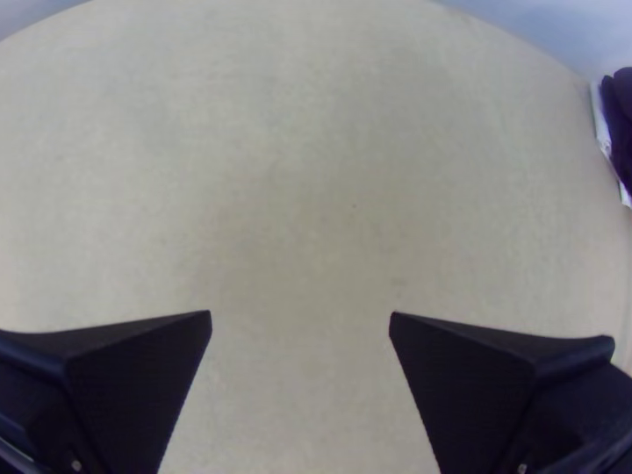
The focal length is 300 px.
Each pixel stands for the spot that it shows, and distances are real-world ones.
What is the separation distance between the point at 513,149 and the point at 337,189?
21.2cm

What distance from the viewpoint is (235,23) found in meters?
0.205

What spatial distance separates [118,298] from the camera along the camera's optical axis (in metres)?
0.165

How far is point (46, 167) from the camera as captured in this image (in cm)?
15.7

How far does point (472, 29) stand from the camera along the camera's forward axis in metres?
0.279

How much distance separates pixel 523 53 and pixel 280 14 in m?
0.359

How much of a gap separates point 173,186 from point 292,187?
80 millimetres

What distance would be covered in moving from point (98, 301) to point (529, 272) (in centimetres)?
37.1

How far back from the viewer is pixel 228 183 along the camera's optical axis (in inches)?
7.50

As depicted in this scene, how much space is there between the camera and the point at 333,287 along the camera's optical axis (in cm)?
19.9

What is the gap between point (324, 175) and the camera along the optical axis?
0.206 metres

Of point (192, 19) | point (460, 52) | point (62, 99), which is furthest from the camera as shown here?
point (460, 52)

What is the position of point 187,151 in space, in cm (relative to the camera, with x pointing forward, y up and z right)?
(18.6, 5.8, -8.6)

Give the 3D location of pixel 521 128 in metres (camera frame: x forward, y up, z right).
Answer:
(0.272, 0.124, 0.237)

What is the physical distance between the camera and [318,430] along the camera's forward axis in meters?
0.186

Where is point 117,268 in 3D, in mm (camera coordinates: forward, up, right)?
(167, -20, -129)

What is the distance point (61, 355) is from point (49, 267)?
0.186 meters

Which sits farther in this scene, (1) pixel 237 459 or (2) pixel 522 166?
(2) pixel 522 166

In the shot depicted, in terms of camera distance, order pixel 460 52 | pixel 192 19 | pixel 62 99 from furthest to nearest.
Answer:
pixel 460 52, pixel 192 19, pixel 62 99

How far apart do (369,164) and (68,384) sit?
21.4cm

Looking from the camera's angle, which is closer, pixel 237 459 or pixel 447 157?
pixel 237 459

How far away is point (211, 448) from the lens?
0.167 metres

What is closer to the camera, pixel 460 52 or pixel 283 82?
pixel 283 82
